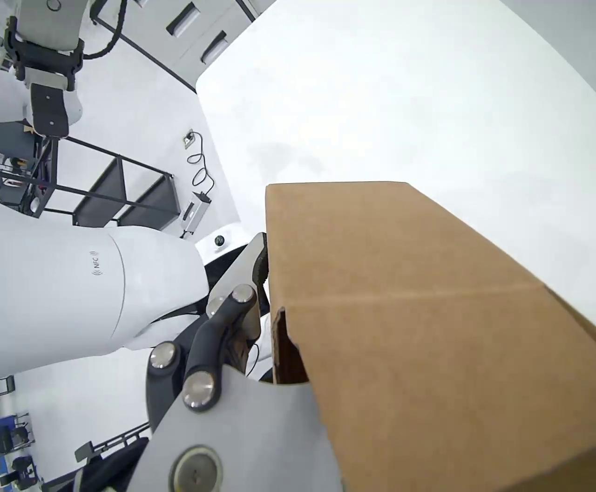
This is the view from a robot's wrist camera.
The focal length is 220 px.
Does the carton near column 396, row 289 fall at a range of less than 5cm from the camera?
Nope

Check which of pixel column 477, row 93 and pixel column 384, row 294 is farther from the camera.
Pixel column 477, row 93

What's the distance to pixel column 263, row 242 from the camera position?
~12.1cm

Is it pixel column 499, row 85 or pixel column 83, row 216 that's farther from the camera?
Pixel column 83, row 216

